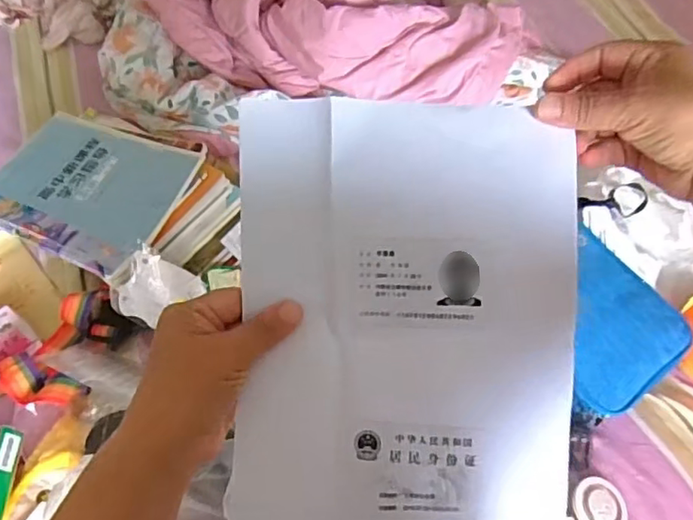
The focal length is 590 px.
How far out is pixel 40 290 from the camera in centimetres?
93.1

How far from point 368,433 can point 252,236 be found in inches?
5.41

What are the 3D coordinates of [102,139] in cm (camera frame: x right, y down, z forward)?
(-37.1, -18.3, 89.2)

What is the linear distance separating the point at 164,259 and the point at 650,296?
68.2 centimetres

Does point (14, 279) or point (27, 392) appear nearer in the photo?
point (27, 392)

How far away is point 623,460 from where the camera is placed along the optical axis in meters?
0.818

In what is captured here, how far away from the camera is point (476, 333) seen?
35.5 centimetres

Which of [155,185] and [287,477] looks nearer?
[287,477]

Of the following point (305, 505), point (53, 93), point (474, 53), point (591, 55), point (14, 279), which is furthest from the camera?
point (53, 93)

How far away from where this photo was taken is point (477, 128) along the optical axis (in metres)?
0.376

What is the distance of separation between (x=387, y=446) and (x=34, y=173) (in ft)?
2.442

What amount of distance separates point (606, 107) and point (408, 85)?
2.387 ft

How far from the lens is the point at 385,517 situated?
1.116 ft

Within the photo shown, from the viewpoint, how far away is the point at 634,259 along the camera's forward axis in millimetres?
901

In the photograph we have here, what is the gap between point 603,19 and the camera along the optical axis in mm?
1291

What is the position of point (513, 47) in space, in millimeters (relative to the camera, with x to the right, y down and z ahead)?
(295, -378, 1083)

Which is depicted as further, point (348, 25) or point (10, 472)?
point (348, 25)

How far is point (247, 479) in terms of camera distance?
1.117 feet

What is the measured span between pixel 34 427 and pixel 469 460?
0.694 meters

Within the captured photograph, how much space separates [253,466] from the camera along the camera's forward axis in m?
0.344

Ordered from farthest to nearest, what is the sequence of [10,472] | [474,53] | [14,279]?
[474,53]
[14,279]
[10,472]

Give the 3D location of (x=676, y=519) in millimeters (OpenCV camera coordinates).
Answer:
(429, 338, 788)

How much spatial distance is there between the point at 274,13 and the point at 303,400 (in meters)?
0.927
